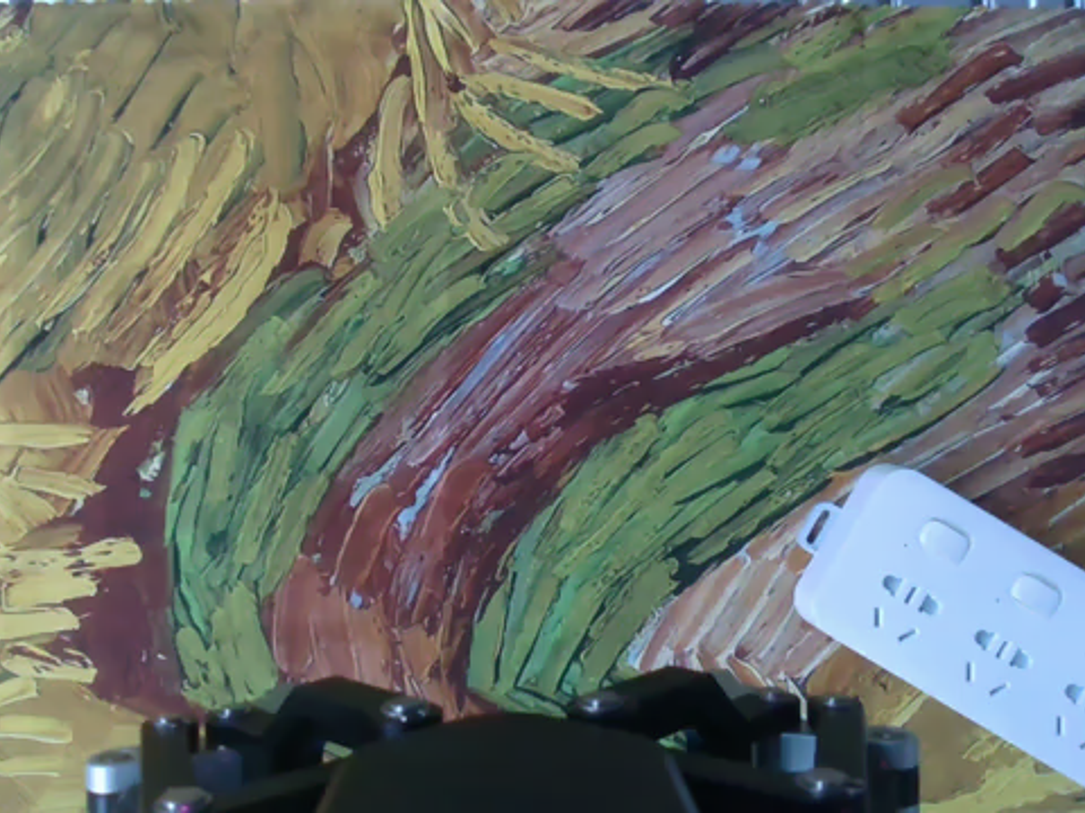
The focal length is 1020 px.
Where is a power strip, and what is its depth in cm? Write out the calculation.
Pixel: (955, 601)
Edge pixels: (984, 726), (1078, 569)
Size in pixels = √((1078 - 984)² + (726 - 569)²) = 183 px
Actual size ≈ 7.0 cm
Depth = focal length · actual size / size in pixels = 1020 · 7.0 / 183 = 39.0 cm
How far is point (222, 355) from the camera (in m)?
0.413
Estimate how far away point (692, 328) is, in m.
0.418
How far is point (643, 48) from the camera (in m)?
0.417
